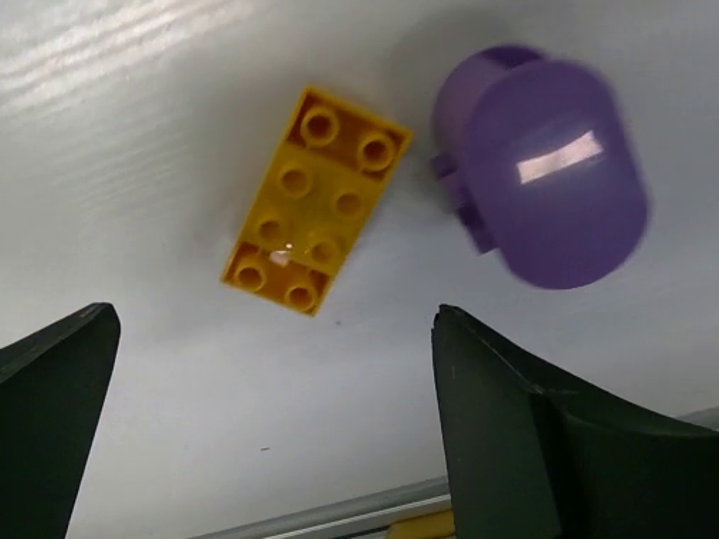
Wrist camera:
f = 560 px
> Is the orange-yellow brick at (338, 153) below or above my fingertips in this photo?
above
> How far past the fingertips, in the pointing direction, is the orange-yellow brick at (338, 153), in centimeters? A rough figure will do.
around 3 centimeters
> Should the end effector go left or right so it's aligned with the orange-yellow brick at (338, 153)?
right
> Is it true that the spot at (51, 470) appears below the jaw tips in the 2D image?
yes
